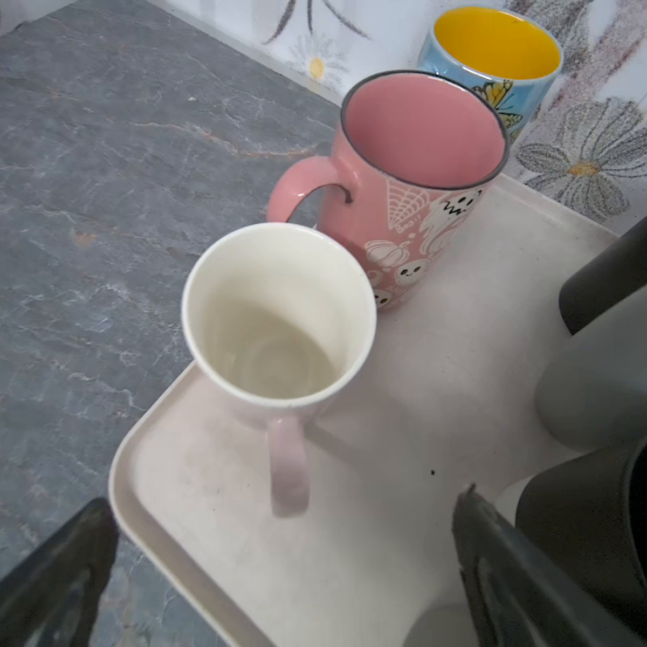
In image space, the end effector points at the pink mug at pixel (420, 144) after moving up.
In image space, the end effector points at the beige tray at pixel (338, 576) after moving down.
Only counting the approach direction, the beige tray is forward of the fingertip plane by 2.1 in.
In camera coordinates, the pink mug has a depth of 8.5 in.
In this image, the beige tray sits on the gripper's right.
